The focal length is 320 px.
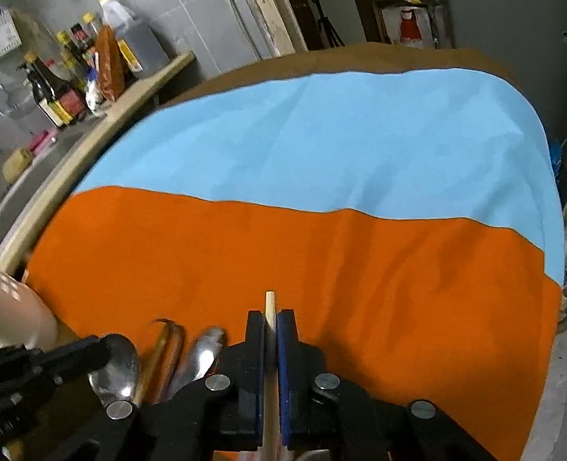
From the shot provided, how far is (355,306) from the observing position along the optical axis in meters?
0.159

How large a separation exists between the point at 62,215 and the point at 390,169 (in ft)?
1.300

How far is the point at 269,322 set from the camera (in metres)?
0.114

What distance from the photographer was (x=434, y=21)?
1061mm

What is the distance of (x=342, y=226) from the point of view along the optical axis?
0.187 meters

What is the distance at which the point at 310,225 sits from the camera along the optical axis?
0.198m

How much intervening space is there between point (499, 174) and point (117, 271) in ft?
0.971

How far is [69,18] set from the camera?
618 millimetres

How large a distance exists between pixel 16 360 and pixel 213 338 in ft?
0.442

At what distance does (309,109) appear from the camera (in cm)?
25.7

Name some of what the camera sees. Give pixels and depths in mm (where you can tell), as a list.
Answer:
- wooden chopstick (270, 387)
- spoon (116, 369): 155 mm

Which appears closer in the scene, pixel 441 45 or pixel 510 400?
pixel 510 400

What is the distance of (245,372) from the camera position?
0.272 ft

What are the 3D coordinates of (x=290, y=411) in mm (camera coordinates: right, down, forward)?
(2, 44, 68)

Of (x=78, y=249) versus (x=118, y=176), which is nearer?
(x=78, y=249)

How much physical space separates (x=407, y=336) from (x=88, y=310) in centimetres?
24.2

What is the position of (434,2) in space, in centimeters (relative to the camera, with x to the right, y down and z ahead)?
(65.4, -95.8, 95.2)

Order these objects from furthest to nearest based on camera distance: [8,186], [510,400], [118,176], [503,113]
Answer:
[8,186], [118,176], [503,113], [510,400]
